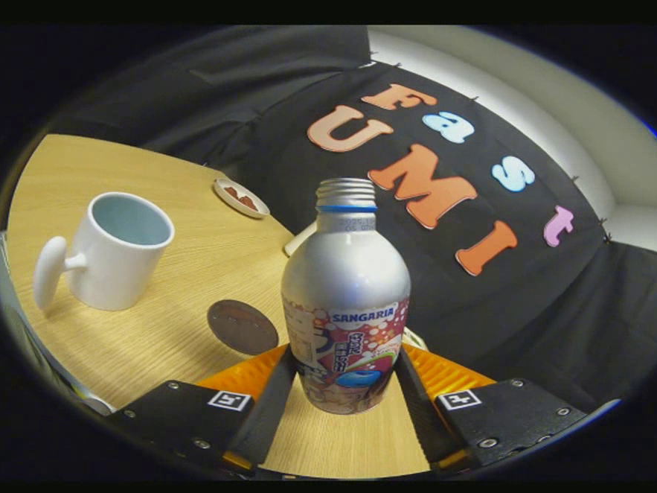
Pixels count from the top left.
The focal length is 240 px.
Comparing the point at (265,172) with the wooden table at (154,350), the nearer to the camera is the wooden table at (154,350).
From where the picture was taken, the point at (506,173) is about 77.8 centimeters away.
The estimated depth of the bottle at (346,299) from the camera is 10.2 centimeters.
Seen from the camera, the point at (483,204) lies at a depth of 81.7 centimeters.
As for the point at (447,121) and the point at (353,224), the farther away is the point at (447,121).
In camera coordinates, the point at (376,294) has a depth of 10.4 centimeters.
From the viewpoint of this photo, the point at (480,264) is 80.3 centimeters away.
